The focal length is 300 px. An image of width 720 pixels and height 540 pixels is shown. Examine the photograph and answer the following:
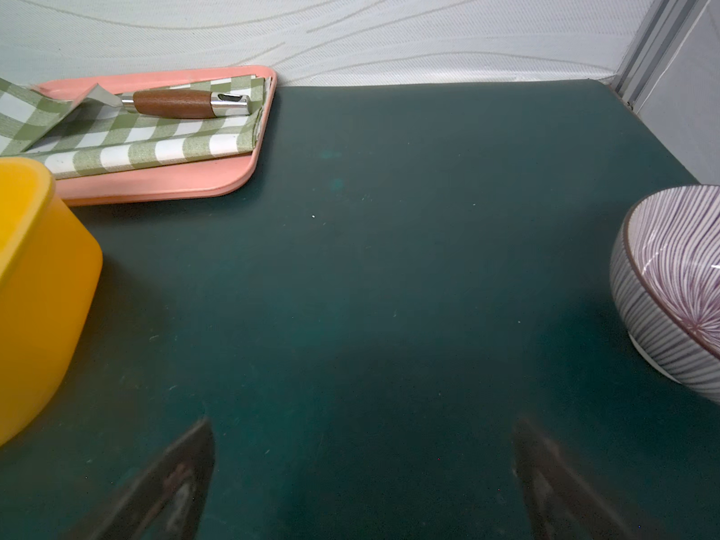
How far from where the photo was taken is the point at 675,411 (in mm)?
162

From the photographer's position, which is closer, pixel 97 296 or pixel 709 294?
pixel 709 294

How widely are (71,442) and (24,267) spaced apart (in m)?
0.09

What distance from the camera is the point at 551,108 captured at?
34.2 cm

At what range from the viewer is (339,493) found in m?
0.14

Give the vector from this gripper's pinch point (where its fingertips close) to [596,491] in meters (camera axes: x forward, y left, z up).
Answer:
(-0.030, -0.052, 0.005)

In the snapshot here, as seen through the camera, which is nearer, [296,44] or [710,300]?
[710,300]

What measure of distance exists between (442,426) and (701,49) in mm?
446

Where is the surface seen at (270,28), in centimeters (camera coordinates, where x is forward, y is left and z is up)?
(35.3, 10.7, 26.8)

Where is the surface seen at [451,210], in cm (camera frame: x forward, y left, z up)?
(25.3, -7.6, 4.6)

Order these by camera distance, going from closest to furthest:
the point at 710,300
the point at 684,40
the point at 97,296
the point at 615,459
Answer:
the point at 615,459
the point at 710,300
the point at 97,296
the point at 684,40

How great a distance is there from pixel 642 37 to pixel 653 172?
0.649 ft

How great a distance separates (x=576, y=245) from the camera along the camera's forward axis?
9.00 inches

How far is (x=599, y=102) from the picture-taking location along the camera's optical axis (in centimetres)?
34.8

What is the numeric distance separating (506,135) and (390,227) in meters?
0.17

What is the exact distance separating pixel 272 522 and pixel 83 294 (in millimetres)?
169

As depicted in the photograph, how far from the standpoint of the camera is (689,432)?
15.6cm

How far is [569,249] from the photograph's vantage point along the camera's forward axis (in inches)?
8.91

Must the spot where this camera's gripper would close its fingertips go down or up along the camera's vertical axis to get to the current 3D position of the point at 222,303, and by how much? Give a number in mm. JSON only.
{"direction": "up", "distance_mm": 28}

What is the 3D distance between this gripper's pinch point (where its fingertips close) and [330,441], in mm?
70

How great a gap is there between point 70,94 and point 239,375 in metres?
0.43

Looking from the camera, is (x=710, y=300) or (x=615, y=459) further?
(x=710, y=300)

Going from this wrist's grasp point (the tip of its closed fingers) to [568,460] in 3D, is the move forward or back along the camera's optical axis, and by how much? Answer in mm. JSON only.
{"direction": "back", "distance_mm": 21}

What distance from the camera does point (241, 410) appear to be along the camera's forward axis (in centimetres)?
16.5

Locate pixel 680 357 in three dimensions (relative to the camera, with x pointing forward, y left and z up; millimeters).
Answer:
(125, -130, -33)

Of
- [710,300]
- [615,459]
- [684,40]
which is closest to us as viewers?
[615,459]

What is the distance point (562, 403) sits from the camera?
0.543 feet
